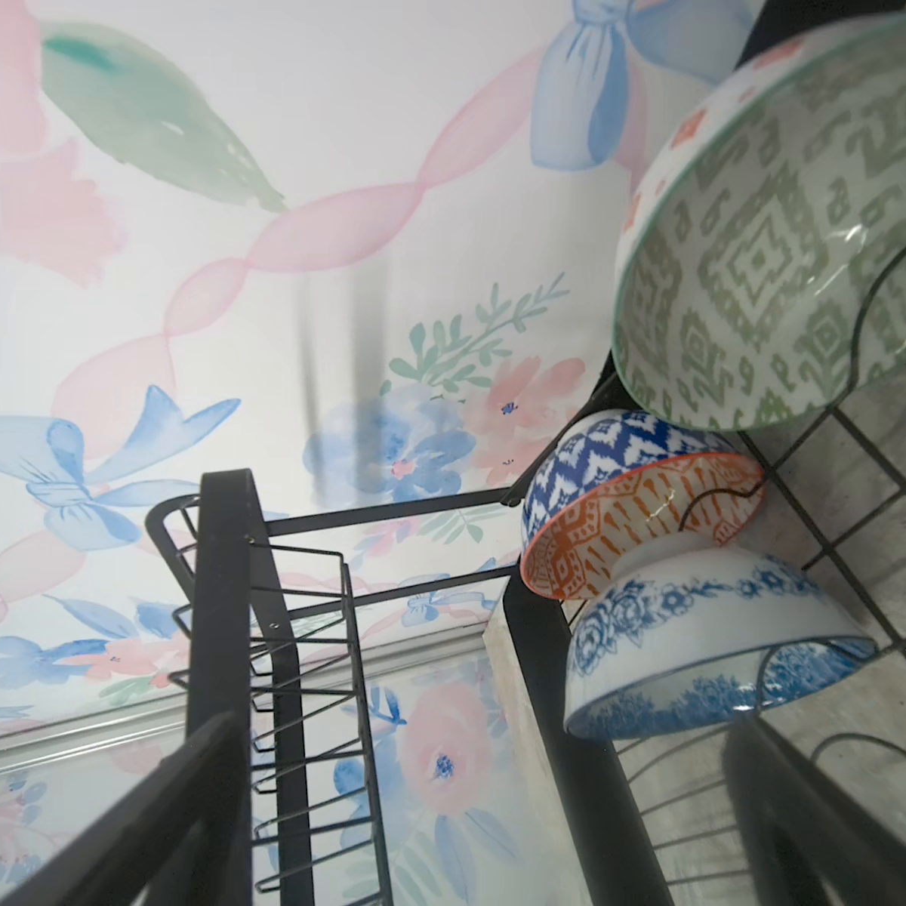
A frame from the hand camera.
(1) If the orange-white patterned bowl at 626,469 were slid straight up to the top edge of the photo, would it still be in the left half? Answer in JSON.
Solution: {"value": "no"}
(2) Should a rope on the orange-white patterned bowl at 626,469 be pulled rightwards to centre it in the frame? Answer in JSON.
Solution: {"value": "no"}
